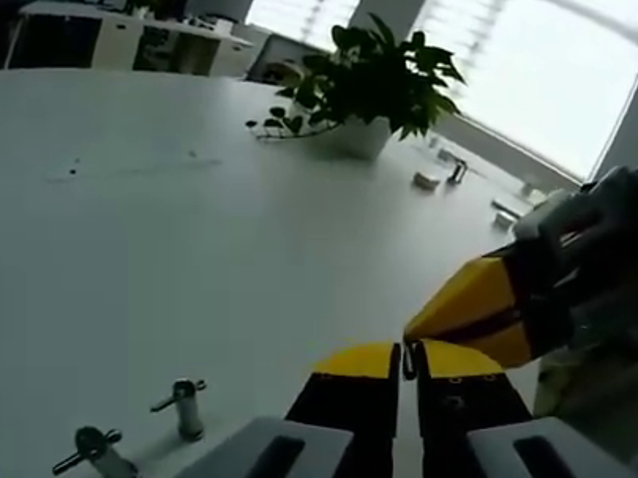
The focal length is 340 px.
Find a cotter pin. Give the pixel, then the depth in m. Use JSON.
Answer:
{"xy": [177, 395], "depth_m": 0.161}

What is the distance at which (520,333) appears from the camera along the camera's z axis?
0.11 m

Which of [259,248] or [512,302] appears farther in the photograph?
[259,248]

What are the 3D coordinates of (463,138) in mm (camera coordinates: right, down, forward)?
(1030, -728, 2167)

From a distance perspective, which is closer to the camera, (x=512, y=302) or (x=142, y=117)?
(x=512, y=302)

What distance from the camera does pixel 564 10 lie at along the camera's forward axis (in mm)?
1467

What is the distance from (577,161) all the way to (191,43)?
3746 millimetres

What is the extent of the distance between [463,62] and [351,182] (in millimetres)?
2074

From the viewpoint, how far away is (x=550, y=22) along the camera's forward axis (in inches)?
61.75

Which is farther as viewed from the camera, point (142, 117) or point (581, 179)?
point (581, 179)

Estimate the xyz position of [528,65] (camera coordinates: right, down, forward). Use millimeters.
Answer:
(1429, -1223, 1775)

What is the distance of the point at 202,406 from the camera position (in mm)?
217

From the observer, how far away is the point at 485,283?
0.12 meters

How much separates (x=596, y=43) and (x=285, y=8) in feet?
10.45

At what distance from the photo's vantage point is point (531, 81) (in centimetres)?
179.3

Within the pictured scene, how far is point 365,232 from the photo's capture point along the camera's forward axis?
0.52 metres

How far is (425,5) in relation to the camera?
6.838ft

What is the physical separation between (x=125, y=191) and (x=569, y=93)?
2.49 m
